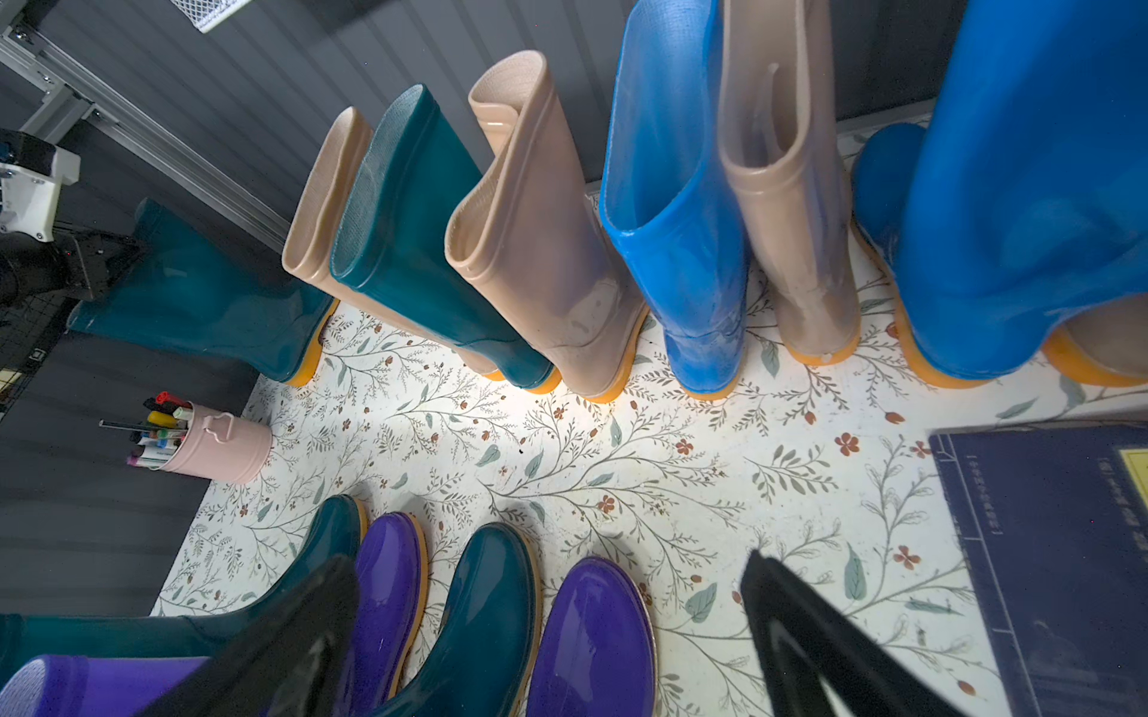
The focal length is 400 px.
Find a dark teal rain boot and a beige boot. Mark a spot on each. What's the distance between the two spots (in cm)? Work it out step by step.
Dark teal rain boot: at (189, 305), depth ~ 52.5 cm
Beige boot: at (528, 247), depth ~ 24.1 cm
Difference across the image ~ 46.2 cm
Depth difference = 52.5 - 24.1 = 28.4 cm
Total distance = sqrt(difference across the image**2 + depth difference**2) = sqrt(46.2**2 + 28.4**2) = 54.2 cm
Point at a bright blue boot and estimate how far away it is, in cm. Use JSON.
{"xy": [1002, 205], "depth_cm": 22.2}
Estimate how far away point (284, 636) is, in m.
0.074
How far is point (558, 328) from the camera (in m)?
0.304
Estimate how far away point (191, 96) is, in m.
0.597
